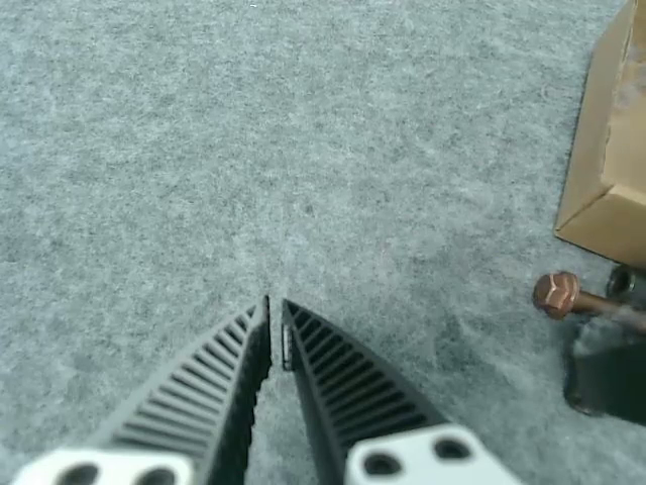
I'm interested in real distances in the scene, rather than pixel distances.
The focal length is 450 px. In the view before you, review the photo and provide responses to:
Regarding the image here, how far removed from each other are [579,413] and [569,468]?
0.021 m

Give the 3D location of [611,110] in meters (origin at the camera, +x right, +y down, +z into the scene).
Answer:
(0.128, -0.060, 0.202)

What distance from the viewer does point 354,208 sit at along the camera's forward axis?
206 millimetres

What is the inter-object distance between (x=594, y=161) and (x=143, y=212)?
19.5cm

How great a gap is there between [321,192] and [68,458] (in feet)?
0.505

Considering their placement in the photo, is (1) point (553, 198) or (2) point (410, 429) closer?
(2) point (410, 429)

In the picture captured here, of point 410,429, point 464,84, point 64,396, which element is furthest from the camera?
point 464,84

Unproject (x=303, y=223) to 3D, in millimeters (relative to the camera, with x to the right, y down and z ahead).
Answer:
(-8, -10, 202)

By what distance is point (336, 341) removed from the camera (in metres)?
0.114

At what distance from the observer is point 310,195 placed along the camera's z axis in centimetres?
20.8

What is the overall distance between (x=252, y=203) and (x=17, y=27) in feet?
0.627

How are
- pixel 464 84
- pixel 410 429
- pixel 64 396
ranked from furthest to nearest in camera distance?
pixel 464 84 → pixel 64 396 → pixel 410 429

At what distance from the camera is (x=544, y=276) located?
190 millimetres

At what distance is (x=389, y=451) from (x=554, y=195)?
0.181 meters

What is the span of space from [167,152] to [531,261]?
174mm

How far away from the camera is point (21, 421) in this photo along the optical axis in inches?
6.34

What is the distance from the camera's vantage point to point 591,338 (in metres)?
0.177

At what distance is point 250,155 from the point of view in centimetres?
21.9

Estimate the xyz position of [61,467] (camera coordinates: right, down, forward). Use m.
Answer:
(-0.040, 0.034, 0.071)

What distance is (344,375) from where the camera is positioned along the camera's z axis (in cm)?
10.0

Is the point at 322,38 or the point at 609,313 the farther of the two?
the point at 322,38

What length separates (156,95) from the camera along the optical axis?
237 millimetres

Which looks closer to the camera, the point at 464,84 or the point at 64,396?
the point at 64,396
